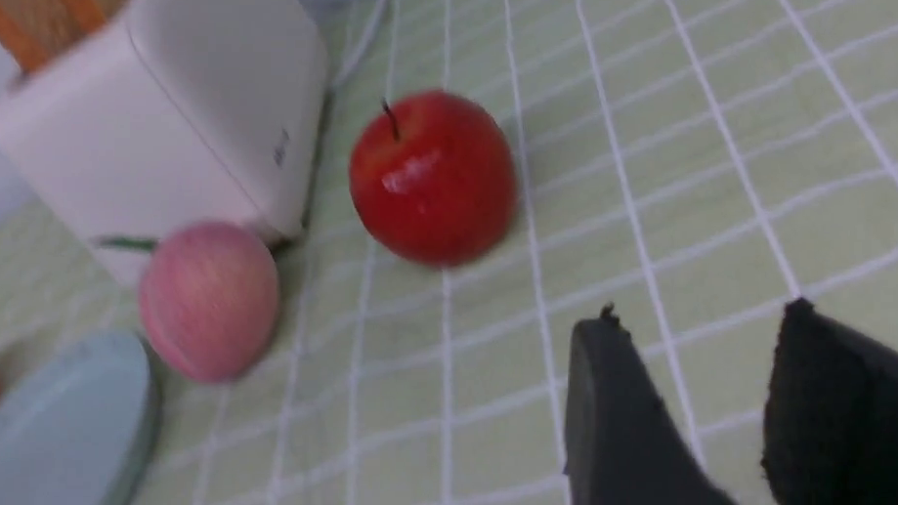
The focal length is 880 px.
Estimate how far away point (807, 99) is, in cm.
37.8
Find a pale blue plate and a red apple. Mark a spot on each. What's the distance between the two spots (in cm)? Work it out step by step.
Pale blue plate: at (57, 447), depth ≈ 54.2 cm
Red apple: at (431, 156), depth ≈ 40.2 cm
Difference in the image plane ≈ 27.8 cm
Depth difference = 54.2 − 40.2 = 14.0 cm
Distance = √(difference in the image plane² + depth difference²) = √(27.8² + 14.0²) = 31.1 cm
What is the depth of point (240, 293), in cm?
46.4
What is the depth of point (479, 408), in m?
0.363
